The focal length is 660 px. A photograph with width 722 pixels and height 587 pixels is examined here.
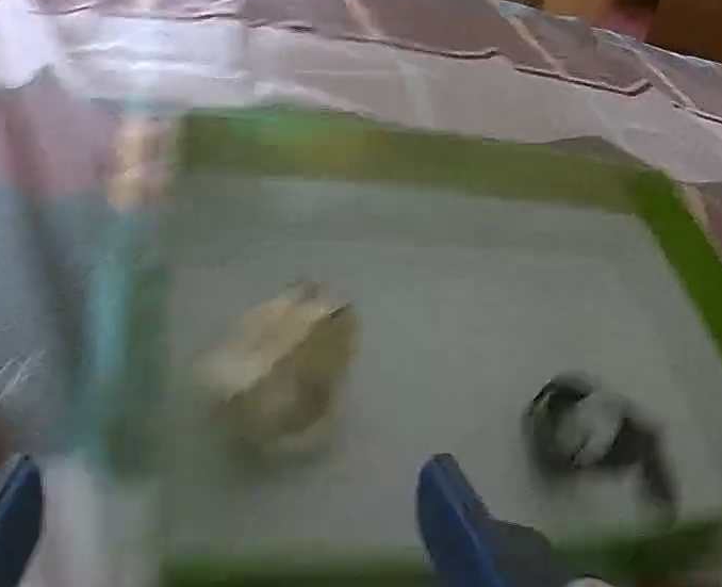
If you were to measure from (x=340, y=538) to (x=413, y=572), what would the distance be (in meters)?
0.074

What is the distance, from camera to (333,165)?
0.310 m

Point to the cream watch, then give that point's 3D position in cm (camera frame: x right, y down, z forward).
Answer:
(281, 379), at (-2.6, 2.9, 21.7)

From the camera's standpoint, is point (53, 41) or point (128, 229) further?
point (53, 41)

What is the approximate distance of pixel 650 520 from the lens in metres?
0.266

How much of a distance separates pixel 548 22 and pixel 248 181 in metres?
0.574

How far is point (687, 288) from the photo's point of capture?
33.0cm

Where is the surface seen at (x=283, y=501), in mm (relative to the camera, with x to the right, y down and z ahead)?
(-27, 77, 234)

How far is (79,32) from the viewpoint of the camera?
459 mm

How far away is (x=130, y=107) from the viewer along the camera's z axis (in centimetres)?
39.4

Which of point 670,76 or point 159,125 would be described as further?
point 670,76

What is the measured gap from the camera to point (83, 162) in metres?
0.341

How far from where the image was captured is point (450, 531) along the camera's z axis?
99 mm

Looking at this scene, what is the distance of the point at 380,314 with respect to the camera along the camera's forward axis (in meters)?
0.314

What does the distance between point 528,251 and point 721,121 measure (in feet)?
1.570

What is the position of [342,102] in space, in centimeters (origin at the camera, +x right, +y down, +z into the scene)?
(-1.0, -13.6, 45.7)

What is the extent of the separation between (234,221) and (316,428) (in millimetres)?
122

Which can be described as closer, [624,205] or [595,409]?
[595,409]
